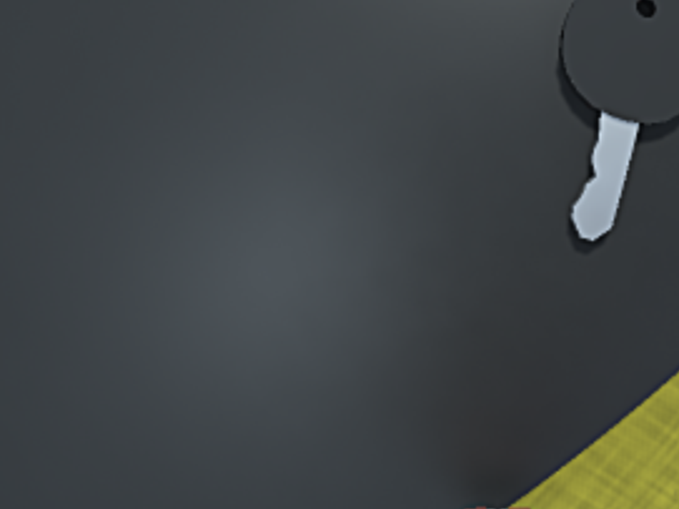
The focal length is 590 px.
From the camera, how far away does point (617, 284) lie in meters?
0.100

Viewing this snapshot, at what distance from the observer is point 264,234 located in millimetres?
111

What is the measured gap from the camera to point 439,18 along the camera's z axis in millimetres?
101

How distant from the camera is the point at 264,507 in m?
0.119

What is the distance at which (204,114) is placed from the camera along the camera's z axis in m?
0.111

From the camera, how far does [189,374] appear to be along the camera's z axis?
4.65 inches

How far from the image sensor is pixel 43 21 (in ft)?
0.381
